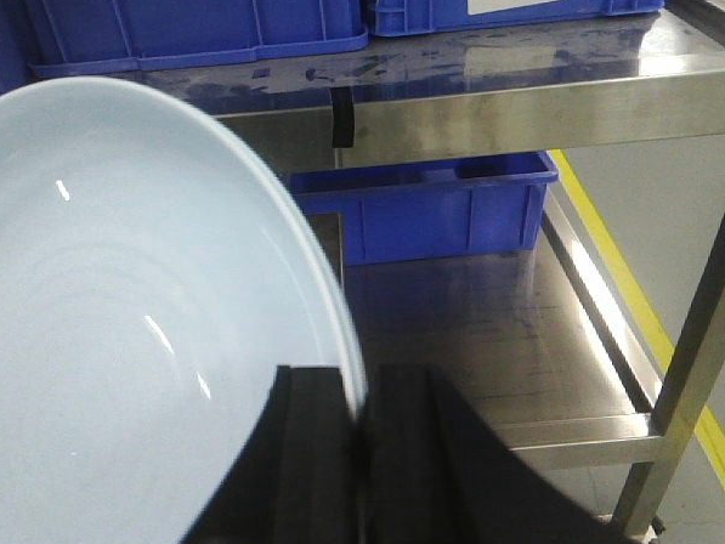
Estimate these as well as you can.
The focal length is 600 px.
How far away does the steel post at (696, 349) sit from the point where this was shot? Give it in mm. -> That's 707 millimetres.
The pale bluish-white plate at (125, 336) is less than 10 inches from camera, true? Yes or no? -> yes
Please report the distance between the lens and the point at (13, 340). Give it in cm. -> I'd estimate 16.7 centimetres.
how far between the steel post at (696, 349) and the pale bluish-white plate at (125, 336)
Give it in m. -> They're about 0.706 metres apart.
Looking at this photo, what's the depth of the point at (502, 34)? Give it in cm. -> 63.0 centimetres or so.
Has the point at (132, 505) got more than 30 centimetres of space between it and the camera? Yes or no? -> no
